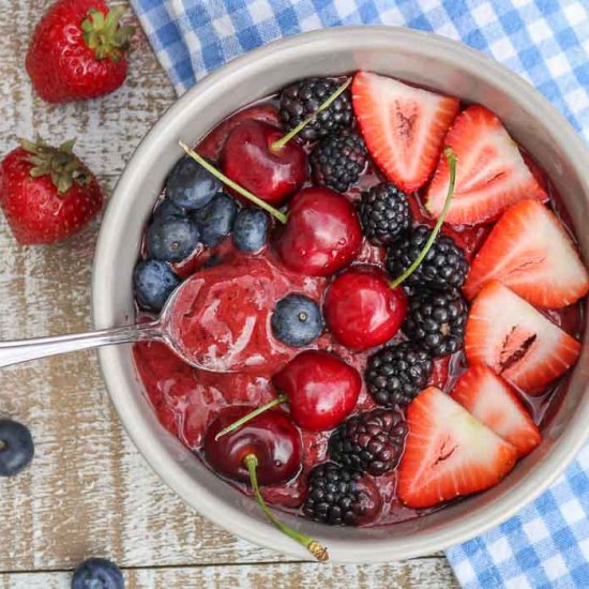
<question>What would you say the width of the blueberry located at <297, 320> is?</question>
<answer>about 0.014 m</answer>
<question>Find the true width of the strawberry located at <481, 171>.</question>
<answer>about 0.032 m</answer>
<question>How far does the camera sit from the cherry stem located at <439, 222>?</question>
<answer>about 0.407 m</answer>
